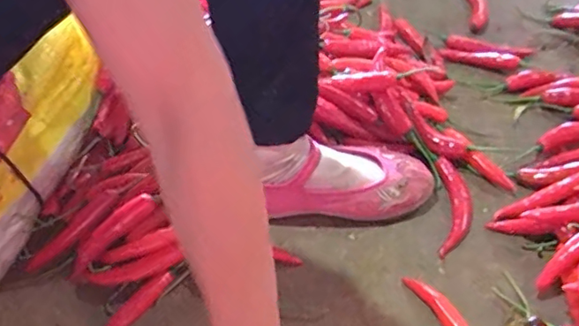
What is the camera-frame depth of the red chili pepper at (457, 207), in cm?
58.6
